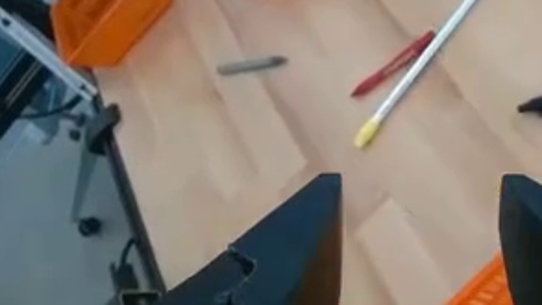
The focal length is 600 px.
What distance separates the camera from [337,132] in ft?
1.662

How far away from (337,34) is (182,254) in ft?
0.843

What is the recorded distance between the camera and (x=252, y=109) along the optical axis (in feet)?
1.917

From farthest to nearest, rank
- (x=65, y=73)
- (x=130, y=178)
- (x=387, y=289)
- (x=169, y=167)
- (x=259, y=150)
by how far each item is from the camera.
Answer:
(x=65, y=73)
(x=130, y=178)
(x=169, y=167)
(x=259, y=150)
(x=387, y=289)

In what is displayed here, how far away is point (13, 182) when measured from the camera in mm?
2688

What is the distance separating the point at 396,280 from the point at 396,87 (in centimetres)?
14.7

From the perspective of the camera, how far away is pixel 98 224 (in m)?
2.190

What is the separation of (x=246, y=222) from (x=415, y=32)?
22.6cm

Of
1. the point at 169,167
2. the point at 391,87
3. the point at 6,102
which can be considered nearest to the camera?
the point at 391,87

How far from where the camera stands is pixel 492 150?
0.407 m

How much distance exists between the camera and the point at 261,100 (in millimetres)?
579

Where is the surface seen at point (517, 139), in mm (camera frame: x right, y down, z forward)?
(171, -8, 396)

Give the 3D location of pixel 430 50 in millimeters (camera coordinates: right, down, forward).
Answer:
(126, -80, 454)

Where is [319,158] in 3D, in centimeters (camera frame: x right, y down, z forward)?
(4.3, 0.4, 51.5)

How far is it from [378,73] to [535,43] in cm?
13.1

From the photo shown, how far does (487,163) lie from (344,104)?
14.3cm

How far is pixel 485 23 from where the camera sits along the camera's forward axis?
43.1cm

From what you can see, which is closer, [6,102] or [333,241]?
[333,241]

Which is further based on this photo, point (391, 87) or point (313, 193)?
point (391, 87)

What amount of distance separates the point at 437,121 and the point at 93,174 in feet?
6.505

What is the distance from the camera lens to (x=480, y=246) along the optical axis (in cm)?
39.9

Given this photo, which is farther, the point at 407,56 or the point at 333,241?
the point at 407,56

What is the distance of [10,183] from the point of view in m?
2.707
